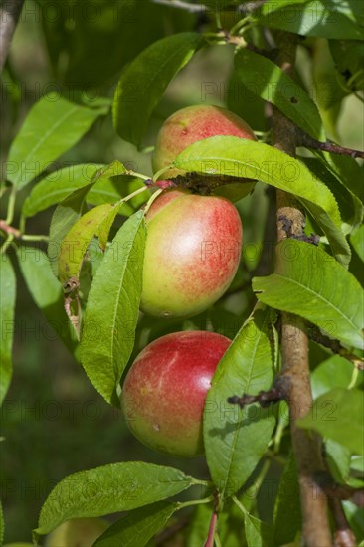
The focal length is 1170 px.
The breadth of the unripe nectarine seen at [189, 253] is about 47 millimeters.
